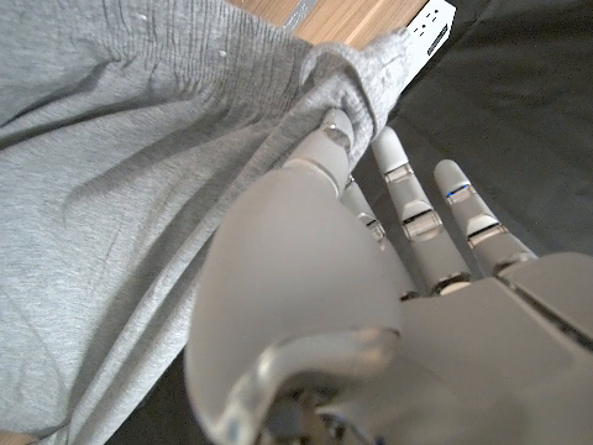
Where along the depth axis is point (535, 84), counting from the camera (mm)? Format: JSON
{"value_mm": 452}

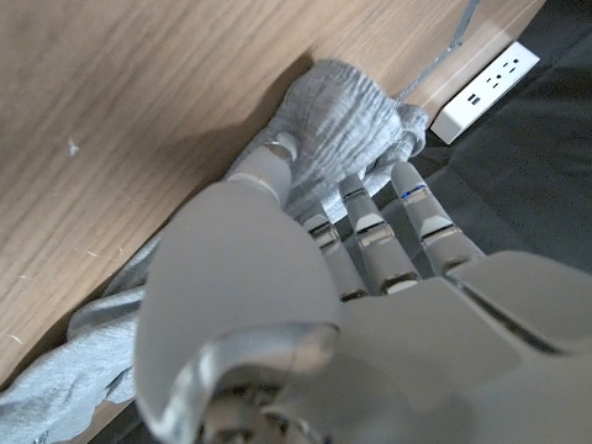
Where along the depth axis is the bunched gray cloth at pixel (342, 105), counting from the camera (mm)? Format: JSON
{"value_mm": 129}

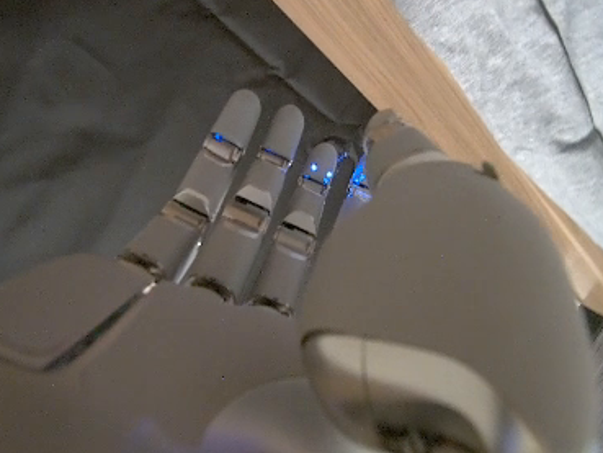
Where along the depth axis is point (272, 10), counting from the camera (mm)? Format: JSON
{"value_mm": 365}

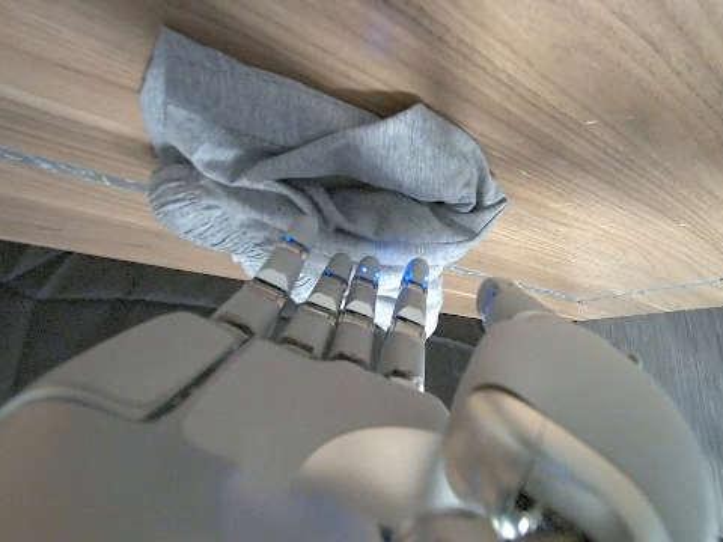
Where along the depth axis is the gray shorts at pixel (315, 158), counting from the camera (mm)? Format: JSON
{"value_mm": 180}

